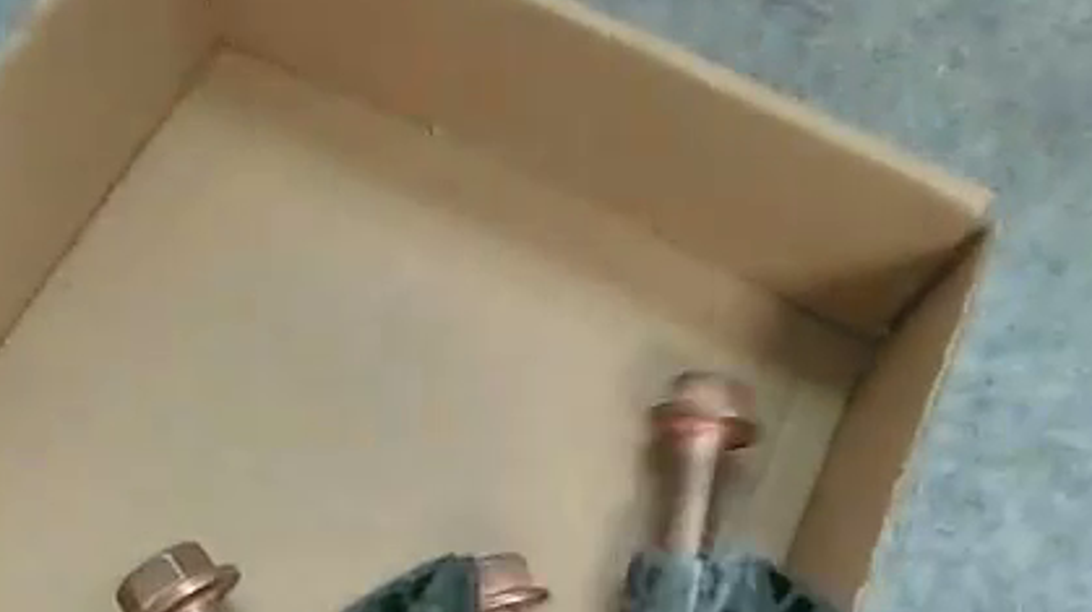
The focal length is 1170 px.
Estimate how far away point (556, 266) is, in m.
0.24
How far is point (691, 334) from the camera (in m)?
0.23
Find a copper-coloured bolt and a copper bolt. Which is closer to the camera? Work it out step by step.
Copper-coloured bolt: at (699, 423), depth ≈ 21.6 cm
Copper bolt: at (173, 592), depth ≈ 18.7 cm
Comparison: 18.7 < 21.6
Closer to the camera: copper bolt
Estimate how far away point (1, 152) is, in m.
0.19
